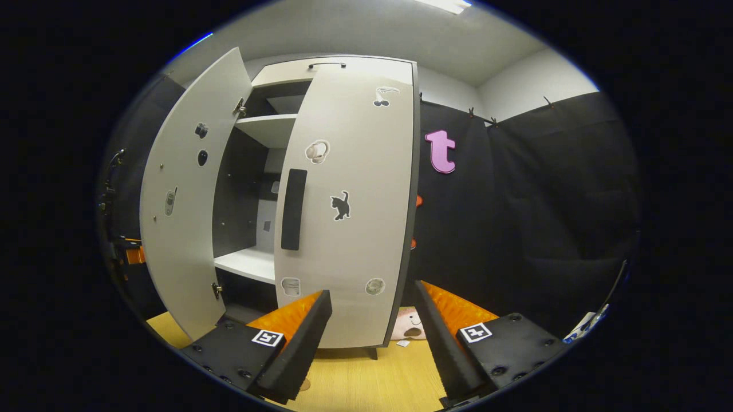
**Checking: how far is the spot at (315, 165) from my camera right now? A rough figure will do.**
The distance from the camera to the spot at (315, 165) is 35 cm.

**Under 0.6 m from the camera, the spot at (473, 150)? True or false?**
False.

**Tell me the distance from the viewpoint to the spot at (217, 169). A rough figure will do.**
The z-distance from the camera to the spot at (217, 169) is 35 cm.

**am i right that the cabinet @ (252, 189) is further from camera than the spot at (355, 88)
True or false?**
True.

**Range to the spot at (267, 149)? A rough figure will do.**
The depth of the spot at (267, 149) is 63 cm.

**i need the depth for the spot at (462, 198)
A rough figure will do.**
The estimated depth of the spot at (462, 198) from the camera is 92 cm.

